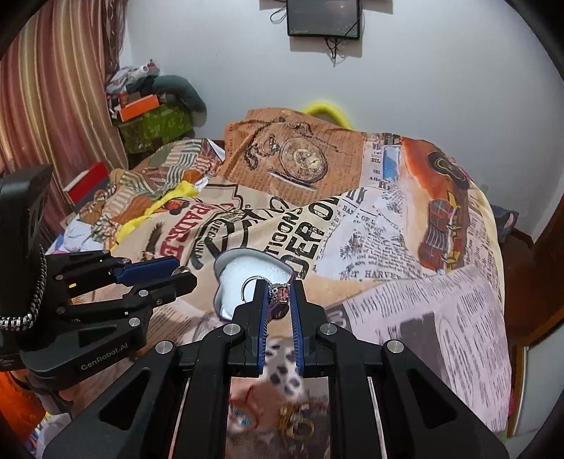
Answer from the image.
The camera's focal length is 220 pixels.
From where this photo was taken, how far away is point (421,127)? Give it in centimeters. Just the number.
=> 95.8
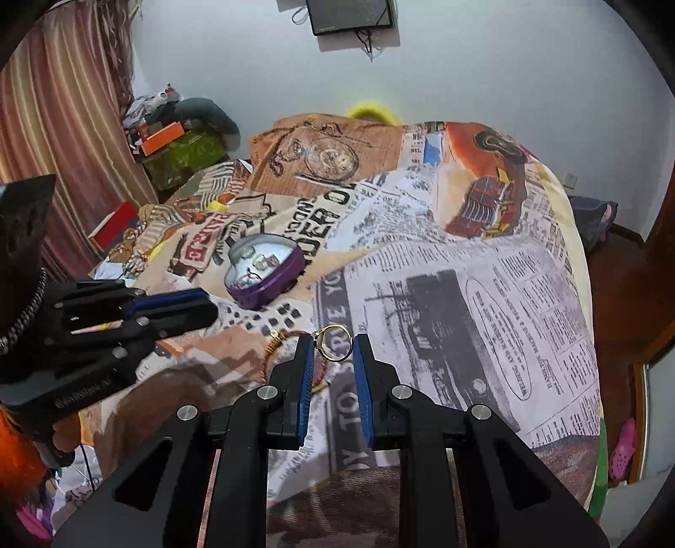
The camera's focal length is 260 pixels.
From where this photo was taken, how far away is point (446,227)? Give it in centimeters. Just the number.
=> 32.8
